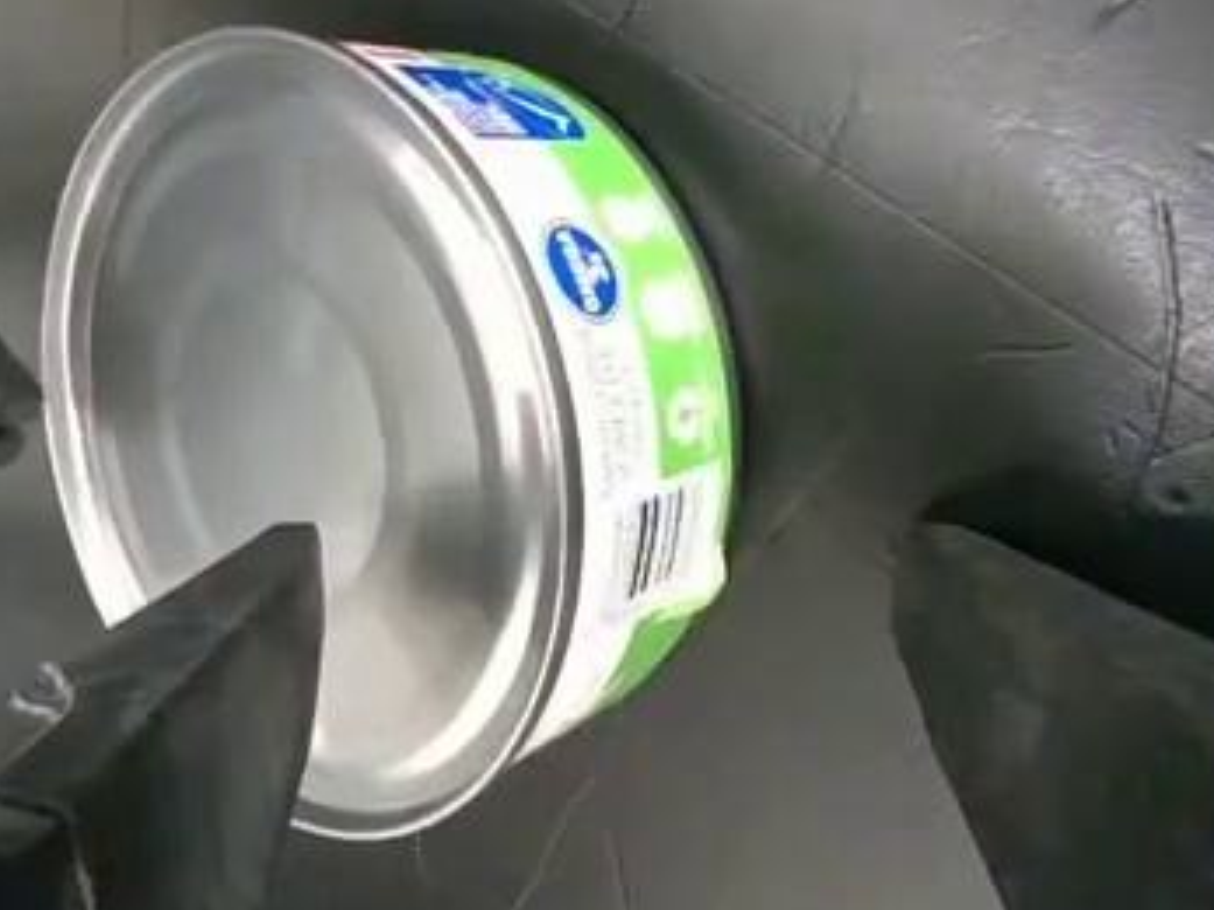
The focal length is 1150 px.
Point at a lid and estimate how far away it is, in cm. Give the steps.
Pixel: (295, 365)
Opposite edges: (188, 44), (429, 815)
Span in pixels = √((429 - 188)² + (815 - 44)²) = 808 px
Physical span ≈ 8.3 cm
Distance = focal length · physical span / span in pixels = 1150 · 8.3 / 808 = 11.8 cm
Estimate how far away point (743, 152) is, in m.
0.118
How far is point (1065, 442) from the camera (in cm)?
10.2
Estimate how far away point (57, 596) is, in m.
0.229
